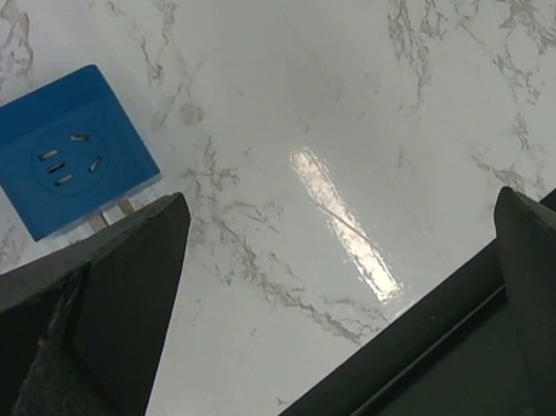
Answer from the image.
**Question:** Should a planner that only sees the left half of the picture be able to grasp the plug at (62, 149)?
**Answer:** yes

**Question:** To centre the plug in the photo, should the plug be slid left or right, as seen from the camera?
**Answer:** right

